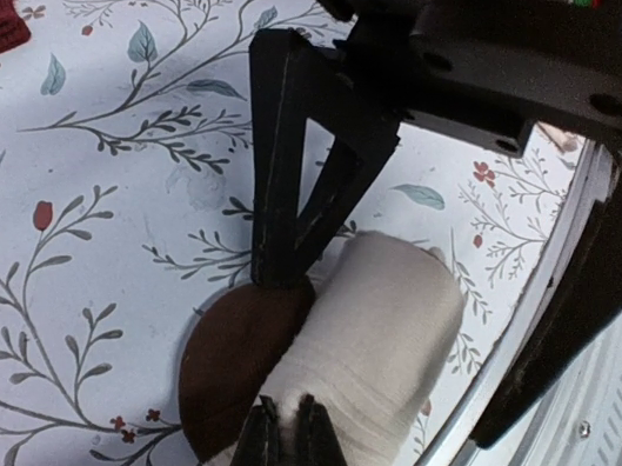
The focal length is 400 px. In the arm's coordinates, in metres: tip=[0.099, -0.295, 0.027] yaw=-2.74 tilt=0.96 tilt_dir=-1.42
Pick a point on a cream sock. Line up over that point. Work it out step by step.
Cream sock: pixel (370, 348)
Where the gripper would land: (289, 422)
Offset right in the image ≈ 0.017 m
Offset up in the image ≈ 0.018 m
Image right, in the arm's axes = (cos(yaw), sin(yaw)) = (cos(-2.74), sin(-2.74)) = (-0.920, -0.391)
Image up, in the arm's axes = (-sin(yaw), cos(yaw)) = (0.391, -0.920)
Move = offset right × image right + offset up × image up = 0.017 × (-0.920, -0.391) + 0.018 × (0.391, -0.920) = (-0.009, -0.023) m
New position = tip + move = (0.099, -0.295) + (-0.009, -0.023) = (0.090, -0.318) m
Length of the move = √((-0.009)² + (-0.023)²) = 0.025 m
Lined up before the move (within 0.02 m)? 0.025 ≥ 0.02, so no
